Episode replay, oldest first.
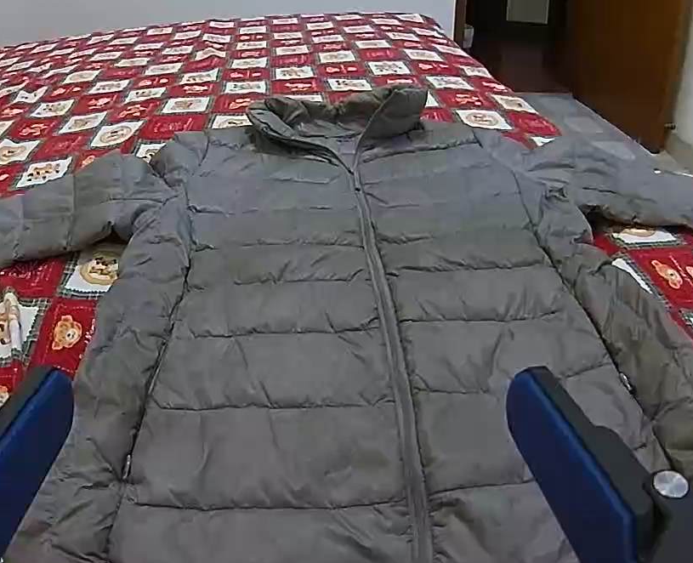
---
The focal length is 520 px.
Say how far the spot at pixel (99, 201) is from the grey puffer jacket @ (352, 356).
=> roughly 34.4 cm
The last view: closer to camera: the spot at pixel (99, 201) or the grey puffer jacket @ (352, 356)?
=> The grey puffer jacket @ (352, 356) sits closer.
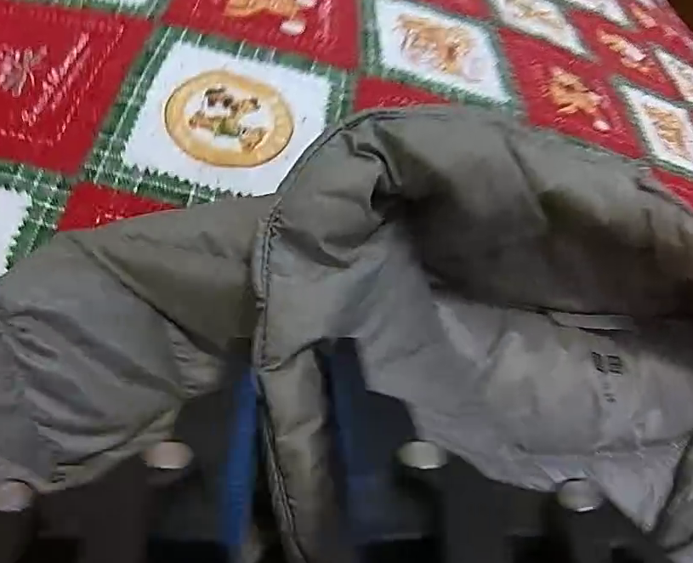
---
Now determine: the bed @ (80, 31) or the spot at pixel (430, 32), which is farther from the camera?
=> The spot at pixel (430, 32) is further.
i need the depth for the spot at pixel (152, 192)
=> Around 17.5 cm.
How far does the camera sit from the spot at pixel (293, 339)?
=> It's about 11.6 cm away.
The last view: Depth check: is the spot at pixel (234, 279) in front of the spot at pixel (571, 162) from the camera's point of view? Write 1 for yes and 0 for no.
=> 1
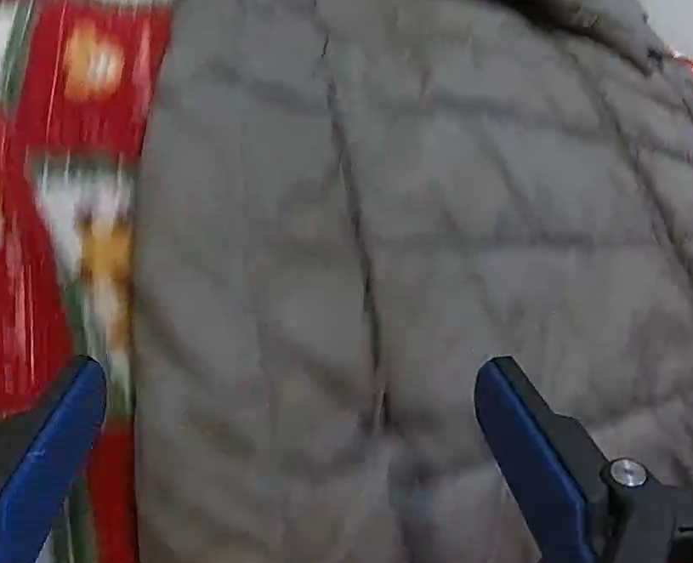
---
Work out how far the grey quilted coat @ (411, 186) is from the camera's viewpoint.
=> 19.7 cm or so.
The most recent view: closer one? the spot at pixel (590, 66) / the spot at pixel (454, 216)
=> The spot at pixel (454, 216) is nearer the lens.
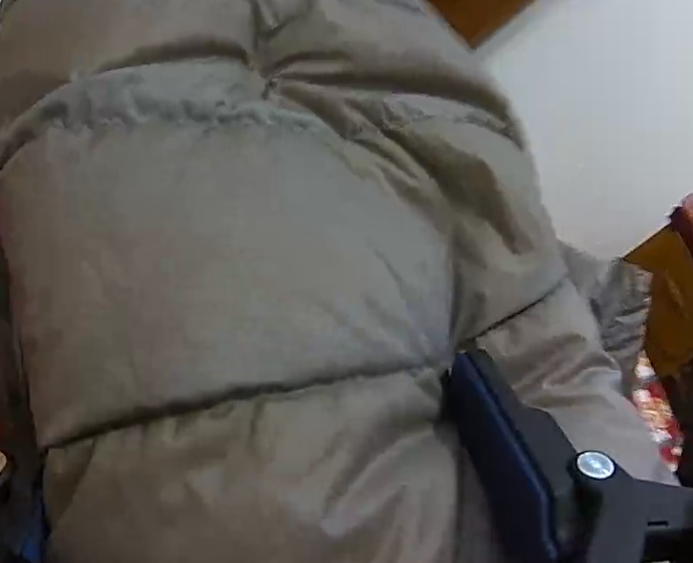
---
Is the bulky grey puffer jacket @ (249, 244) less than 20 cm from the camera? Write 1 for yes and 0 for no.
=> 1
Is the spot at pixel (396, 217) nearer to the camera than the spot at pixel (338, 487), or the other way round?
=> The spot at pixel (338, 487) is in front.
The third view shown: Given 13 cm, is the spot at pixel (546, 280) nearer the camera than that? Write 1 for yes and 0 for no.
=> 0
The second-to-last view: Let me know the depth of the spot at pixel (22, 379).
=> Approximately 12.2 cm.
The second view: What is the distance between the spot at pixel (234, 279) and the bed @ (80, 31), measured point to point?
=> About 15.9 cm apart.
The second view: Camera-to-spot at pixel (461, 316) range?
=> 17.5 cm or so.
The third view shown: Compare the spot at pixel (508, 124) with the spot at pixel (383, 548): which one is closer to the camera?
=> Should be the spot at pixel (383, 548).
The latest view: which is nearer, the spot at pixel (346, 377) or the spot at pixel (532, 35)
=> Should be the spot at pixel (346, 377).
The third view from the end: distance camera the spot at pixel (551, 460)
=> It's 16.5 cm away.
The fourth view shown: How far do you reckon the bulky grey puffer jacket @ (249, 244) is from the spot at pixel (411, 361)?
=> They're about 3.8 cm apart.
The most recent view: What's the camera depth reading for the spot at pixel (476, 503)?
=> It's 9.0 cm away.
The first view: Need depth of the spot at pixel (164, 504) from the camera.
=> Maybe 31.3 cm.
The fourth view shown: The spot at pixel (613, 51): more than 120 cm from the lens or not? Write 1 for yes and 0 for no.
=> 1
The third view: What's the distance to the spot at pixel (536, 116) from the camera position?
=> It's about 25.7 cm away.
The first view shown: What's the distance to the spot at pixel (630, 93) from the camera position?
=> It's 232.6 cm away.
